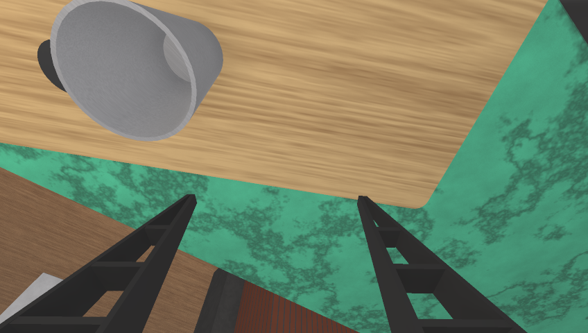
What lateral offset do the fingertips have to make up to be aligned with the cup at (134, 65) in cm?
left: 12.6
How far ahead of the fingertips, along the gripper's axis, is the cup at (134, 65) in cm?
14.2
Tool tip moves 35 centimeters along its heading. Still short of the spot at (512, 224) afterwards? (yes/no)
no
